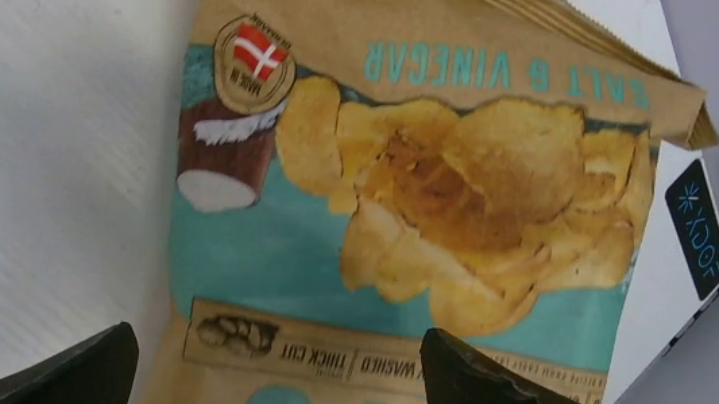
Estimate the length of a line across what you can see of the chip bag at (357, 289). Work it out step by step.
True span ≈ 14.4 cm
Edges: (170, 250), (612, 342)
Apparent span = √((612 − 170)² + (342 − 250)²) = 451 px
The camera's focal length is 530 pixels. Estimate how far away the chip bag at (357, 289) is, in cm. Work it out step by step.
Distance = focal length × true span / apparent span = 530 × 14.4 / 451 = 16.9 cm
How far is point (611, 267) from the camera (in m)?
0.163
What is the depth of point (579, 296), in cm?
16.4
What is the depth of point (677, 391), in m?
0.397
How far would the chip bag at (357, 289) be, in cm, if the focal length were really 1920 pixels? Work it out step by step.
Distance = focal length × true span / apparent span = 1920 × 14.4 / 451 = 61.3 cm
